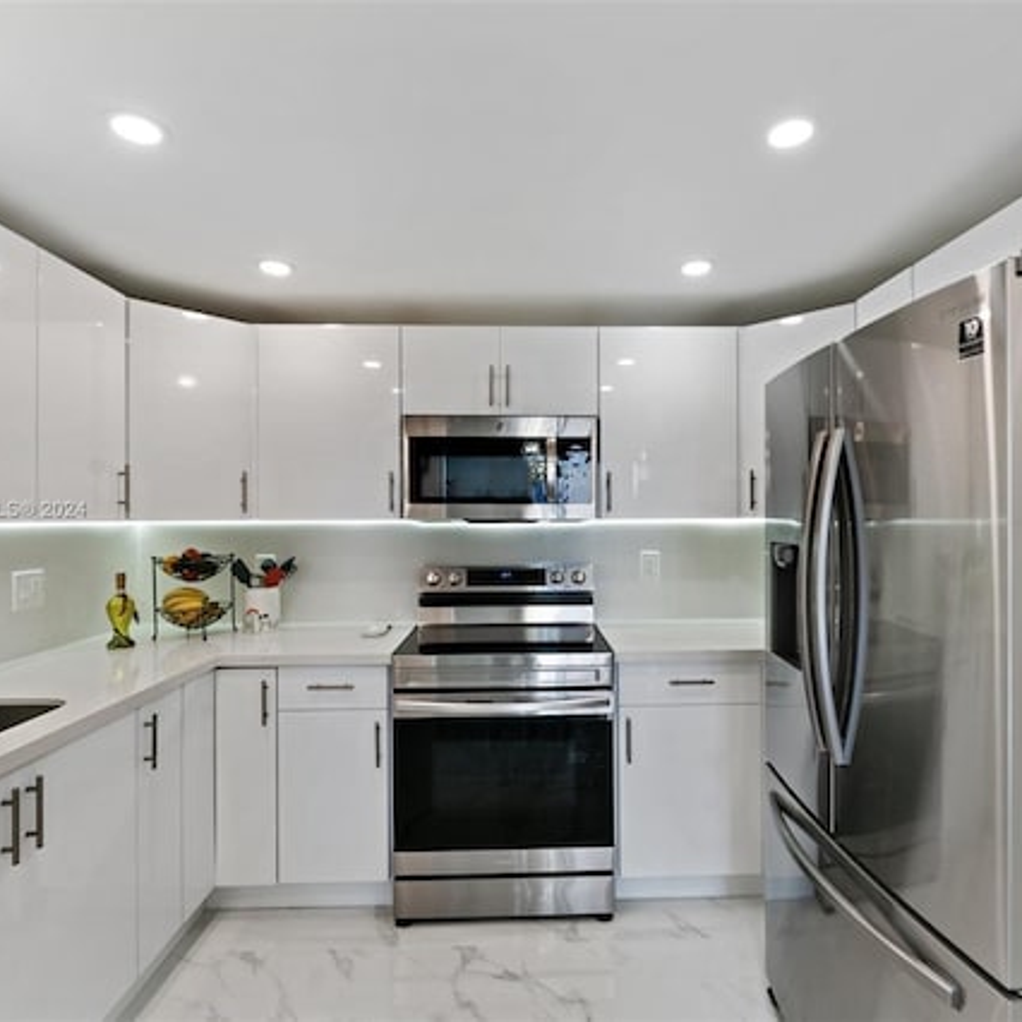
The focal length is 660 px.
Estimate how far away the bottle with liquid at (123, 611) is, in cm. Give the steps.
Edges: (119, 572), (123, 648)
Real size ≈ 28.2 cm
Size in the image = sqrt((123 - 119)^2 + (648 - 572)^2) = 76 px
Distance = focal length * real size / size in the image = 660 * 28.2 / 76 = 244.9 cm
